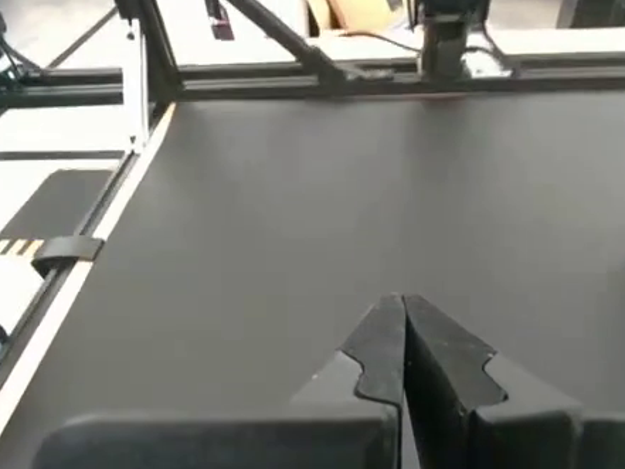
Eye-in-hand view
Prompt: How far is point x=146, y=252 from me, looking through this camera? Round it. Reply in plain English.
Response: That's 43 centimeters.

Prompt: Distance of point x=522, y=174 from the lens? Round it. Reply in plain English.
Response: Estimated at 45 centimeters.

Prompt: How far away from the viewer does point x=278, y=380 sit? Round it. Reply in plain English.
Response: It's 32 centimeters away.

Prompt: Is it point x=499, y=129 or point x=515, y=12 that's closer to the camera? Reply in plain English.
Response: The nearer one is point x=499, y=129.

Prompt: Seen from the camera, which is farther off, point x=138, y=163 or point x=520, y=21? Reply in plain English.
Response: It's point x=520, y=21.

